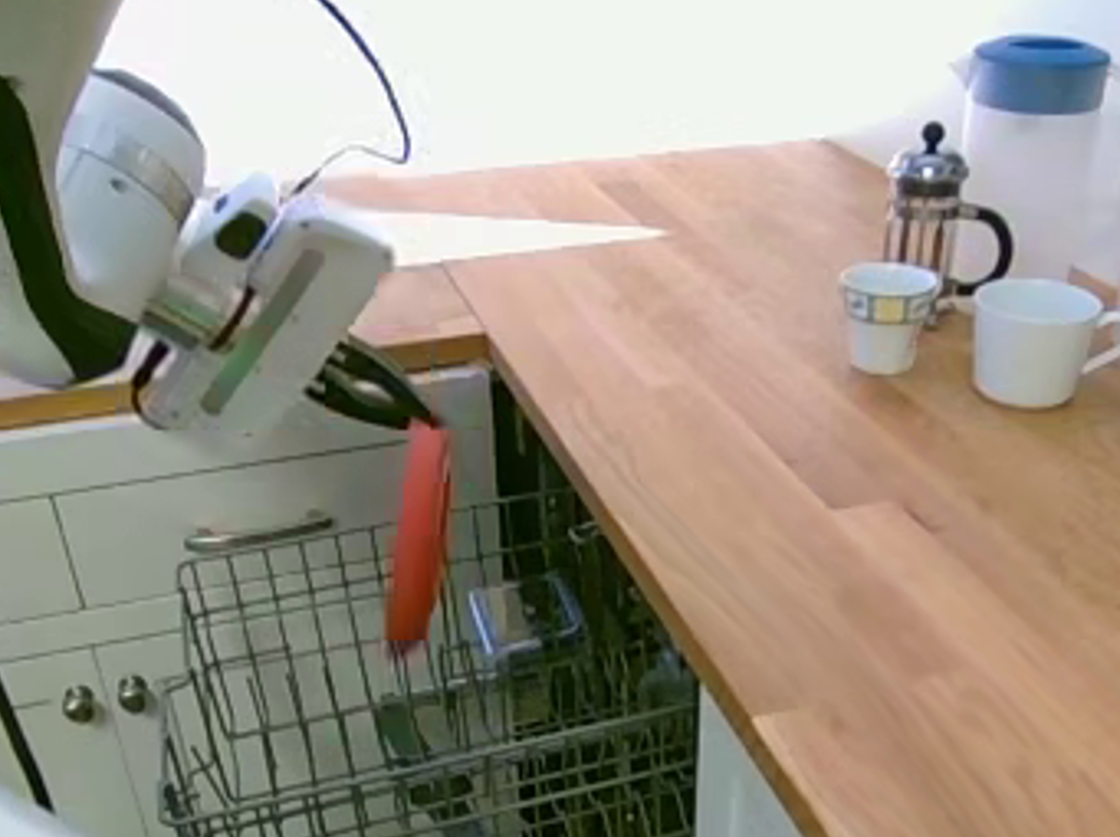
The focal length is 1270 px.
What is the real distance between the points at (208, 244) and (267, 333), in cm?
7.7
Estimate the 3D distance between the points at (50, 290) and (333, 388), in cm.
27.7
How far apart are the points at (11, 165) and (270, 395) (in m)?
0.337
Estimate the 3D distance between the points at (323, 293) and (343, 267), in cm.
2.3
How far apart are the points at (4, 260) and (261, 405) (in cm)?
28.3
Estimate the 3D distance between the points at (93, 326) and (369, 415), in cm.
26.1
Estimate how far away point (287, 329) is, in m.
0.858
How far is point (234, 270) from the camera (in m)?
0.808
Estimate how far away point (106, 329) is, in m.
0.686
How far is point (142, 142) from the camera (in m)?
0.694
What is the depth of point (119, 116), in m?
0.690
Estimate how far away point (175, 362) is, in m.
0.866
